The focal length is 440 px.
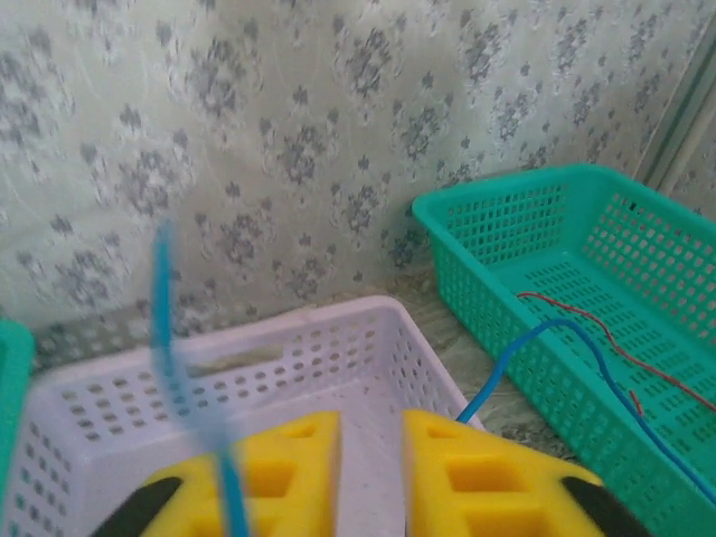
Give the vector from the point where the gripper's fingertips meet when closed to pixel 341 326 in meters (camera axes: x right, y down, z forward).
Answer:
(-0.018, 0.008, 0.241)

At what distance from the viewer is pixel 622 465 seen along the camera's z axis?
27.7 centimetres

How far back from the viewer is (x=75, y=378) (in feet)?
0.889

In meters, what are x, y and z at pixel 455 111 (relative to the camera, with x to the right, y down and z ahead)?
(0.085, -0.146, 0.405)

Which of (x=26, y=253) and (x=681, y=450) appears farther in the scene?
(x=681, y=450)

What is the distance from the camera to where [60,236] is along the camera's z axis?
294 mm

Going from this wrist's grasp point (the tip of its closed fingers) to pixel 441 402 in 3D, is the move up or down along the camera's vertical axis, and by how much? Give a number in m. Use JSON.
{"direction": "down", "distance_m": 0.053}

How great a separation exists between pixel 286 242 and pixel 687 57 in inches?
21.61

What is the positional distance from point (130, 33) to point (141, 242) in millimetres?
141

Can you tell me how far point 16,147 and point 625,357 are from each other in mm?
499

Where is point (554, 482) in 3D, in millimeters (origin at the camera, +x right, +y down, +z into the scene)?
(27, 30, 61)

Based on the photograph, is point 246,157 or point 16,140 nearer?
point 16,140

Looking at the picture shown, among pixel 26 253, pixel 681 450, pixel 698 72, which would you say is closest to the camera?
pixel 26 253

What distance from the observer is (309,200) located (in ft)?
1.243

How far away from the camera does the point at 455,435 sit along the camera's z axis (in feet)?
0.252

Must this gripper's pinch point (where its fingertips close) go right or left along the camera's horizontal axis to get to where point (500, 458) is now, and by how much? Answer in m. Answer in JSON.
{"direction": "right", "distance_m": 0.021}

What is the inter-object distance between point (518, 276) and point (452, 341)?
0.133 m

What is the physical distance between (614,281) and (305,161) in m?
0.369

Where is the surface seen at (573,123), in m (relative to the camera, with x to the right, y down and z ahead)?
(0.242, -0.168, 0.503)

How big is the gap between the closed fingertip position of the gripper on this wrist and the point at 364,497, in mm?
240

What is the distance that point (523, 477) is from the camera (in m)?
0.064

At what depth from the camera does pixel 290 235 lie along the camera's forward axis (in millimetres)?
391

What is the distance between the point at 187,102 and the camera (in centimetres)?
28.6

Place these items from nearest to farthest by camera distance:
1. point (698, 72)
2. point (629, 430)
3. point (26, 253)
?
point (629, 430), point (26, 253), point (698, 72)

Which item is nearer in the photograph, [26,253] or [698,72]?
[26,253]

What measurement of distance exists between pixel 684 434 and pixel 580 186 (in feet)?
0.891

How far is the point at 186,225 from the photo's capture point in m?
0.335
